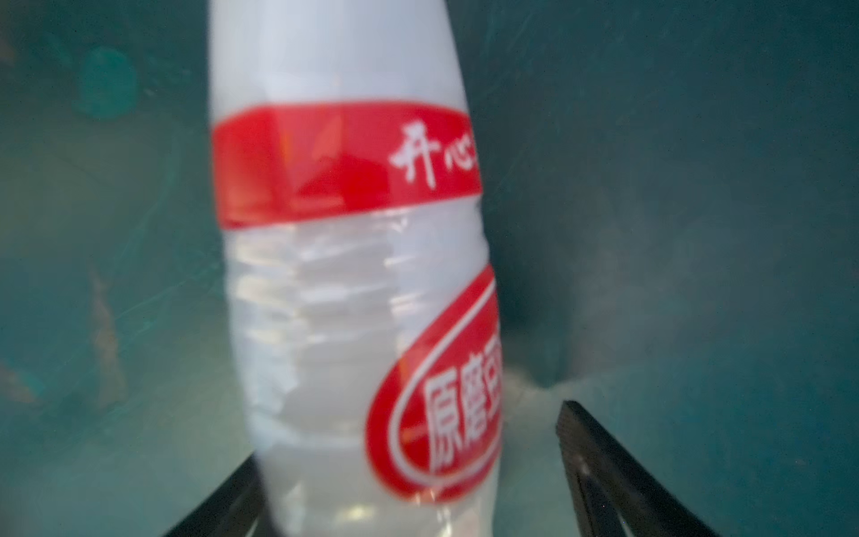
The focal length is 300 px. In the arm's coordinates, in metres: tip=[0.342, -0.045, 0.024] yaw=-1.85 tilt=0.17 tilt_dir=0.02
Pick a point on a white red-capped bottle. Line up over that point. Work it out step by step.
White red-capped bottle: at (377, 444)
Going straight down, the gripper lands at: (429, 388)
Gap right in the image ≈ -0.008 m
Gap up in the image ≈ 0.026 m (as if seen from straight overhead; perspective puts the point's pixel below the landing spot)
Image right, in the arm's axes = (cos(yaw), sin(yaw)) = (cos(-1.85), sin(-1.85)) = (-0.276, -0.961)
Image up, in the arm's axes = (-sin(yaw), cos(yaw)) = (0.961, -0.276)
Move = gap right * image right + gap up * image up = -0.008 * (-0.276, -0.961) + 0.026 * (0.961, -0.276) = (0.027, 0.001) m
New position = tip + move = (0.342, -0.045) + (0.027, 0.001) = (0.369, -0.044) m
Distance to move = sqrt(0.027^2 + 0.001^2) = 0.027 m
Lined up before moving (within 0.02 m)? 0.027 >= 0.02, so no
